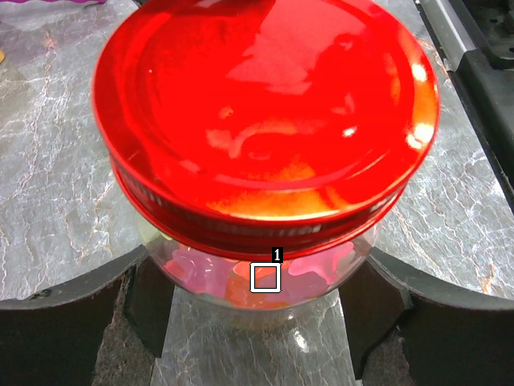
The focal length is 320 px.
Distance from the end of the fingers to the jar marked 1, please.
Something like 7.2 centimeters.
